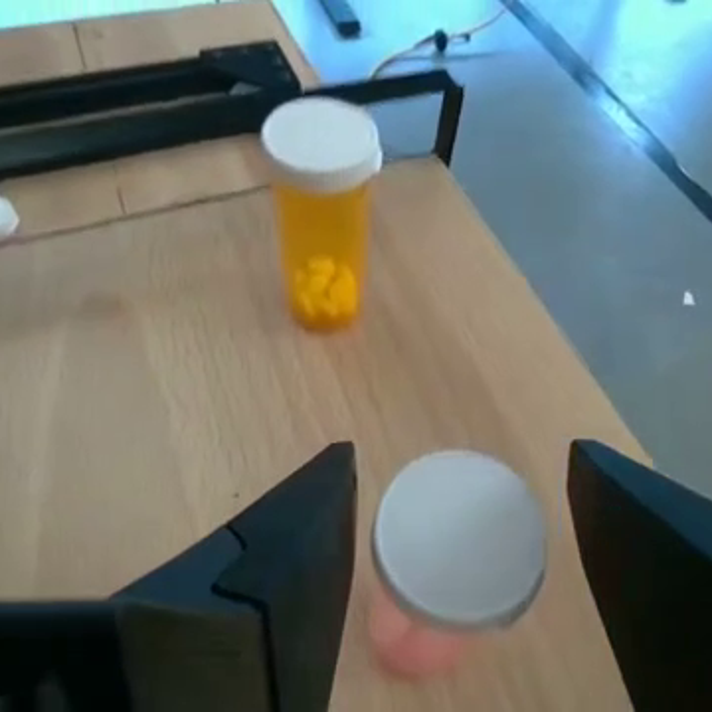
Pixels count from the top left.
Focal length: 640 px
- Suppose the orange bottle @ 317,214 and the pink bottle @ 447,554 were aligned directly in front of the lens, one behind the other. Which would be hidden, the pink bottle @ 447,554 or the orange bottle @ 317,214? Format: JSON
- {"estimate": "the orange bottle"}
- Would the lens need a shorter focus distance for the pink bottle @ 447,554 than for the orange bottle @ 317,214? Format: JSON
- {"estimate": "yes"}
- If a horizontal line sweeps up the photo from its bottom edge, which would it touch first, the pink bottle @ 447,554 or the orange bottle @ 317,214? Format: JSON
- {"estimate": "the pink bottle"}
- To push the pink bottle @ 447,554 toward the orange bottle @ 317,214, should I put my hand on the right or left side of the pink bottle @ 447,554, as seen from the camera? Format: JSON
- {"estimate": "right"}
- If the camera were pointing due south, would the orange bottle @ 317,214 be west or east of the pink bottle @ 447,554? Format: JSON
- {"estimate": "east"}
